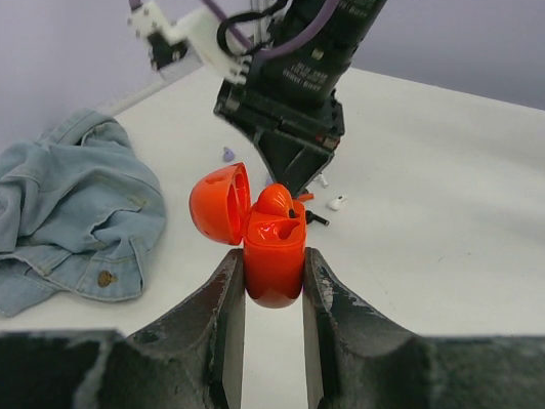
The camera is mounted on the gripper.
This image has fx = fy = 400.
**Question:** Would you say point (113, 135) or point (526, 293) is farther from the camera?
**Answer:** point (113, 135)

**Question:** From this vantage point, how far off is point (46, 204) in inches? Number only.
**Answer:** 18

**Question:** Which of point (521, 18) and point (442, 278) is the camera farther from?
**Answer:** point (521, 18)

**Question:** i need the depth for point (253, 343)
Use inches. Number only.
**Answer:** 14

